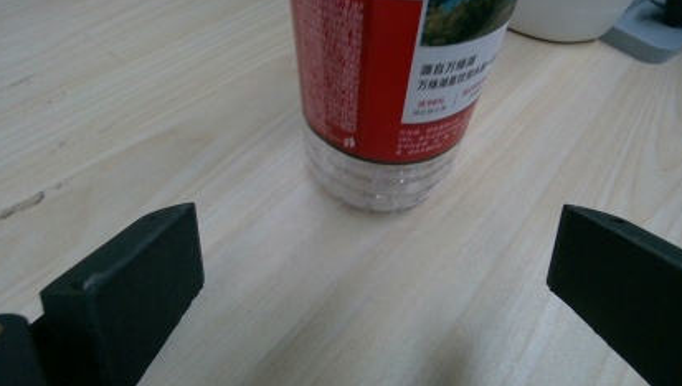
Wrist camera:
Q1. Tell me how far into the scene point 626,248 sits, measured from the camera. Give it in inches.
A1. The depth is 2.6 inches.

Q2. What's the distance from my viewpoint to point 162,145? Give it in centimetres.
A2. About 16.7 centimetres from the camera.

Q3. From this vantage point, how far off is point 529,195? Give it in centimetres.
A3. Around 15.6 centimetres.

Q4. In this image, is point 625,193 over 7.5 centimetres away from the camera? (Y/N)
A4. Y

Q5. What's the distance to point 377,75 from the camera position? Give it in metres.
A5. Roughly 0.091 metres.

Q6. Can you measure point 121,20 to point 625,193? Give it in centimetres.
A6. Best guess: 29.4 centimetres.

